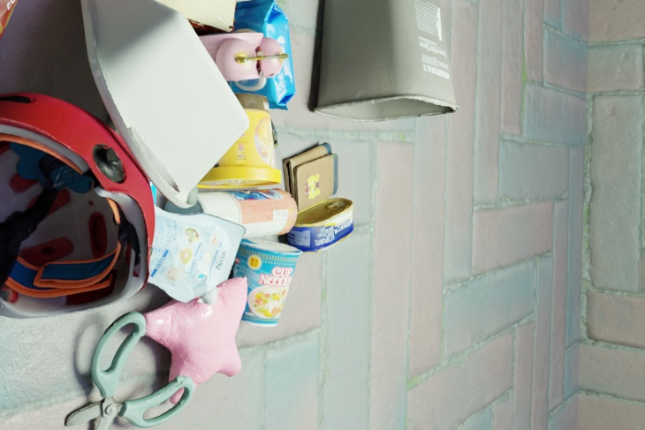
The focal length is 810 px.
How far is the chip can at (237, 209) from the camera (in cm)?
109.8
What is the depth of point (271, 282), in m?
1.09
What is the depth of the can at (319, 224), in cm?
127.8
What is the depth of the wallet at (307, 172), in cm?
129.4
